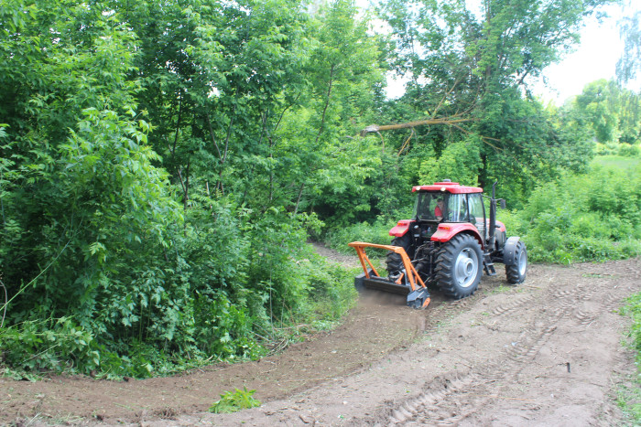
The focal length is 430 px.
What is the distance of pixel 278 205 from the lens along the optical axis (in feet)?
24.8

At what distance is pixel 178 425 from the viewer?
128 inches

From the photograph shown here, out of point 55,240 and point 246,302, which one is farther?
point 246,302

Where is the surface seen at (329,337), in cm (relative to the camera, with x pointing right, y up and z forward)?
(12, -174, 596)

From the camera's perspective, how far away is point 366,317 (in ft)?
22.1

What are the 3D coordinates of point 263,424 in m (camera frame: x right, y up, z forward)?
(-0.45, -1.68, 3.40)

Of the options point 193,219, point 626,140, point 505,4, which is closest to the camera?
point 193,219

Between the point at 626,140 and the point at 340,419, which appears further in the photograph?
the point at 626,140

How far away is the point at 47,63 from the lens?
4.68 meters

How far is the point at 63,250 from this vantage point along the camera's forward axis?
3.95m

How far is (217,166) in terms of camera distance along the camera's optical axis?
6.37 meters

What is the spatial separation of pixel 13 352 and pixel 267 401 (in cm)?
229

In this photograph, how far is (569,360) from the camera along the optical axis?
4.87 meters

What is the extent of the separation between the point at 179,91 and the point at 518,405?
224 inches

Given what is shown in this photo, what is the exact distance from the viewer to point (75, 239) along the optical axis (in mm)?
4027

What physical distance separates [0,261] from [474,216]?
7.28 m

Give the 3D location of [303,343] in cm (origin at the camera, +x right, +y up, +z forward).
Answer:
(-23, -175, 577)

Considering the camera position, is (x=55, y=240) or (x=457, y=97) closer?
(x=55, y=240)

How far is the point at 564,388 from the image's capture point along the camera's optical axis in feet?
13.7

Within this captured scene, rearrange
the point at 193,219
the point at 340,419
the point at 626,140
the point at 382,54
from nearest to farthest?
1. the point at 340,419
2. the point at 193,219
3. the point at 382,54
4. the point at 626,140

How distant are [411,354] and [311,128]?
4.40 meters

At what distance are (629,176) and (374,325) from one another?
14.9m

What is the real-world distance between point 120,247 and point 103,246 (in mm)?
541
